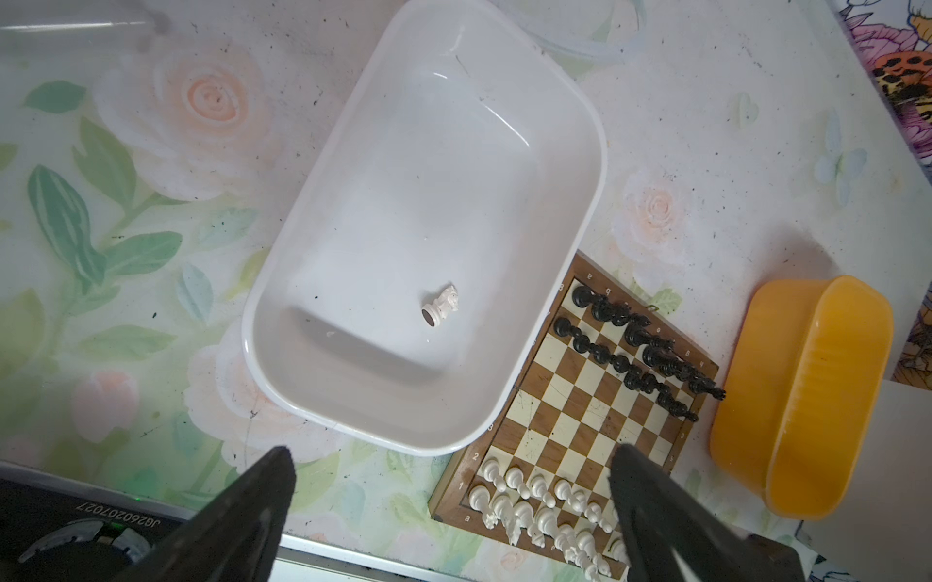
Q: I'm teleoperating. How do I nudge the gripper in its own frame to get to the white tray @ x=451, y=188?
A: 0.001 meters to the right, 0.032 meters up and 0.199 meters forward.
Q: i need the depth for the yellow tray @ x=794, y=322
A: 0.337 meters.
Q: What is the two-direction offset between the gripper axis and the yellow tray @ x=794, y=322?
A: 0.354 meters to the right and 0.100 meters down.
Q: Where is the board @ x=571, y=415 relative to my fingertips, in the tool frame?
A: 0.110 meters to the right, 0.152 meters down and 0.155 meters forward.
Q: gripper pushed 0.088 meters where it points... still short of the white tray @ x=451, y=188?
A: Yes.
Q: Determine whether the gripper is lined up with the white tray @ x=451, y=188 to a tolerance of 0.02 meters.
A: No.
